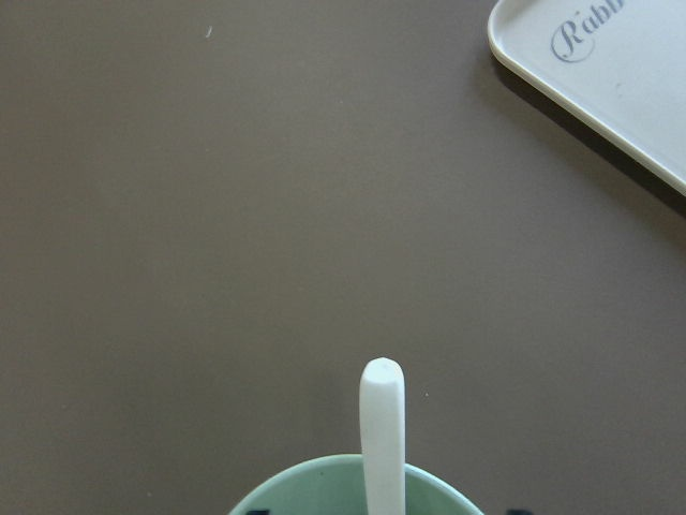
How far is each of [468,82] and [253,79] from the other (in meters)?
0.145

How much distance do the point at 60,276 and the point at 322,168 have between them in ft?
0.595

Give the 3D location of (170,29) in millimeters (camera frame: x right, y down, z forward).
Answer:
(-132, -172, 376)

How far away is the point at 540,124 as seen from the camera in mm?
290

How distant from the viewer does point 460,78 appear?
31.1 centimetres

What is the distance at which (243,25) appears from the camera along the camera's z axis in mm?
363

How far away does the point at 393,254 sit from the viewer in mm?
280

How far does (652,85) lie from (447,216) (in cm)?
13.9

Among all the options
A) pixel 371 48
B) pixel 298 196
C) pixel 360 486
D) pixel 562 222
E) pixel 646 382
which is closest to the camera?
pixel 360 486

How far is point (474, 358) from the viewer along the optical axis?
252 millimetres

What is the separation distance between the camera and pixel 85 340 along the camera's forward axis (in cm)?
29.9

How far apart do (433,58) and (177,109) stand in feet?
0.585

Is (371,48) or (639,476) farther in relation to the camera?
(371,48)

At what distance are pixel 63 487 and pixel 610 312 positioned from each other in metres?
0.304

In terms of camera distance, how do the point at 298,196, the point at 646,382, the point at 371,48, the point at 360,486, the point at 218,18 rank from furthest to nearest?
the point at 218,18 > the point at 371,48 > the point at 298,196 > the point at 646,382 > the point at 360,486

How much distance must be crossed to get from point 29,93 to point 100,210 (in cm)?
13.5

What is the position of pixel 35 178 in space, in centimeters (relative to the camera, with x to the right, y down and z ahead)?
(-21.8, -5.5, 35.0)

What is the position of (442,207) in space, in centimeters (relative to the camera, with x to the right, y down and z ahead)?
(5.6, -2.8, 28.4)

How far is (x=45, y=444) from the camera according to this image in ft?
0.922

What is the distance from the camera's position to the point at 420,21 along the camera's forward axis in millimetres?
332

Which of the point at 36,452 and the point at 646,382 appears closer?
the point at 646,382

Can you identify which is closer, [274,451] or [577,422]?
[577,422]

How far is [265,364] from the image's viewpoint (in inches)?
10.73
